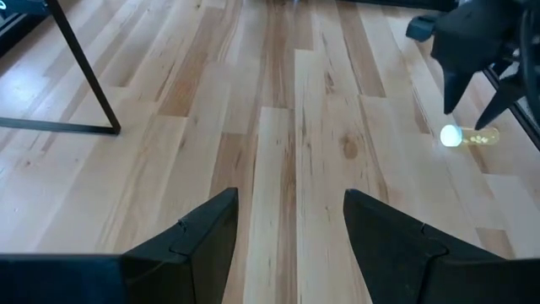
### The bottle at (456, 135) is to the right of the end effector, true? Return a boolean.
true

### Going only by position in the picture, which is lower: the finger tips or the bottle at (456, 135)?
the finger tips

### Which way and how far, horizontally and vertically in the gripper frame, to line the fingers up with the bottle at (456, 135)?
right: 0.208m; down: 0.033m

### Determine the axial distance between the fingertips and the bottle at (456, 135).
around 0.213m

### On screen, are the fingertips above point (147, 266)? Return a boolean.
true

